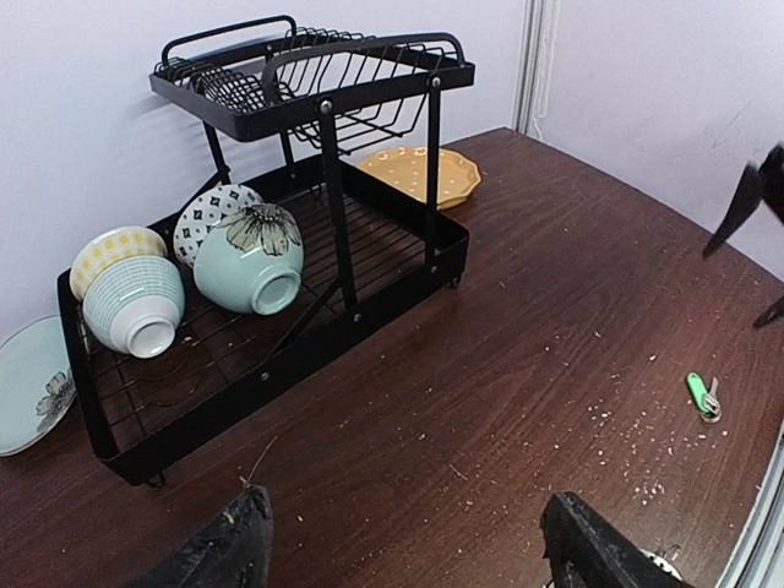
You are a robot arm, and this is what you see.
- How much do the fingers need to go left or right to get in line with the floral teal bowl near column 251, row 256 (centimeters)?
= 13.8 left
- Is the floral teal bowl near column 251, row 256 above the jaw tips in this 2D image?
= yes
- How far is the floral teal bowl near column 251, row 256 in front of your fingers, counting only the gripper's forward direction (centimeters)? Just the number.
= 26.3
